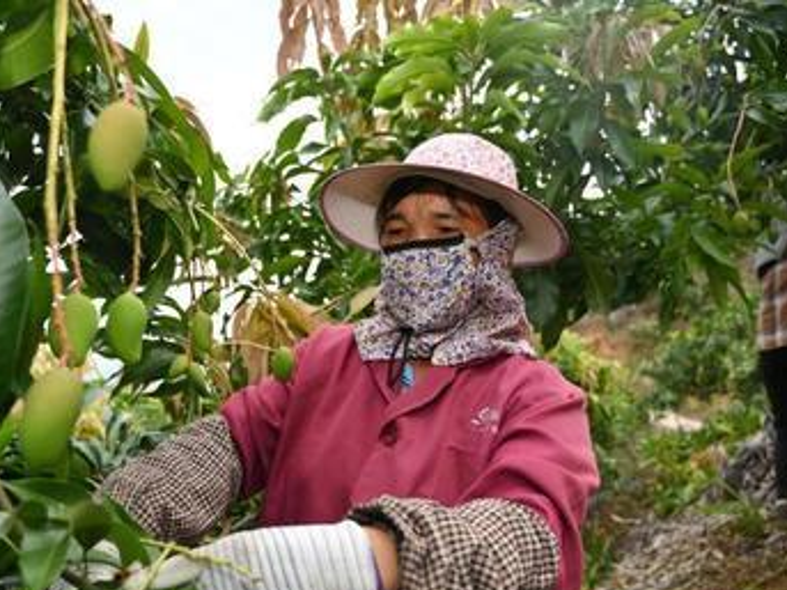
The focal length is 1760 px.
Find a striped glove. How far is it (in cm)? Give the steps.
Location: (274, 581)
Opposite edges: (125, 588), (375, 565)
Apparent span = sqrt((375 - 125)^2 + (588 - 565)^2) = 251 px
Physical span ≈ 22.1 cm
Distance = focal length * physical span / apparent span = 1760 * 22.1 / 251 = 155.0 cm
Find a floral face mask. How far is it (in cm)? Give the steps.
Location: (446, 301)
Opposite edges: (354, 338), (512, 278)
Apparent span = sqrt((512 - 354)^2 + (338 - 278)^2) = 169 px
Physical span ≈ 20.9 cm
Distance = focal length * physical span / apparent span = 1760 * 20.9 / 169 = 217.7 cm
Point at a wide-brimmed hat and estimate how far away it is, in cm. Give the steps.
Location: (450, 168)
Opposite edges: (324, 184), (554, 214)
Apparent span = sqrt((554 - 324)^2 + (214 - 184)^2) = 232 px
Physical span ≈ 30.7 cm
Distance = focal length * physical span / apparent span = 1760 * 30.7 / 232 = 232.9 cm
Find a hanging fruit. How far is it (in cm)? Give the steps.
Location: (49, 418)
Opposite edges: (35, 469), (65, 368)
Apparent span = sqrt((65 - 35)^2 + (469 - 368)^2) = 105 px
Physical span ≈ 7.7 cm
Distance = focal length * physical span / apparent span = 1760 * 7.7 / 105 = 129.1 cm
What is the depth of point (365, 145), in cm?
315.0
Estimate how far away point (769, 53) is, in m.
3.13
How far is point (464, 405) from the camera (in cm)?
209.5
